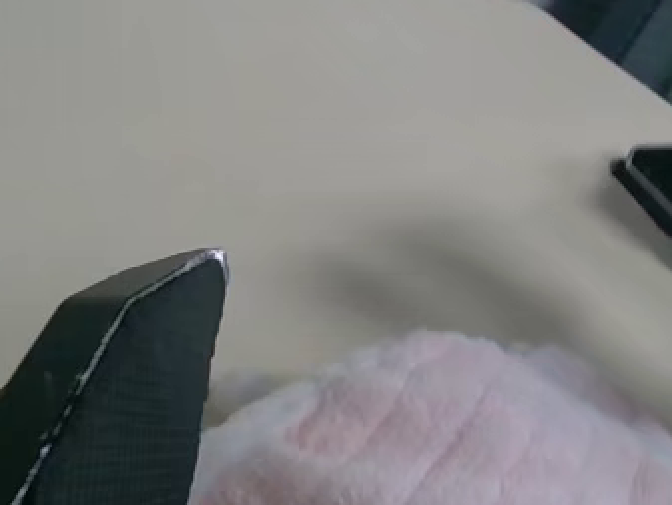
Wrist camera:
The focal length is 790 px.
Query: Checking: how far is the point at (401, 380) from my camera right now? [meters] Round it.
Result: 0.16 meters, roughly.
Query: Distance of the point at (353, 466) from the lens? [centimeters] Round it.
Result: Depth: 13 centimeters.
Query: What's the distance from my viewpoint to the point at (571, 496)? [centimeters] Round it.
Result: The camera is 15 centimeters from the point at (571, 496).
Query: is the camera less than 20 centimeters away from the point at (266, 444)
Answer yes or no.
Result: Yes
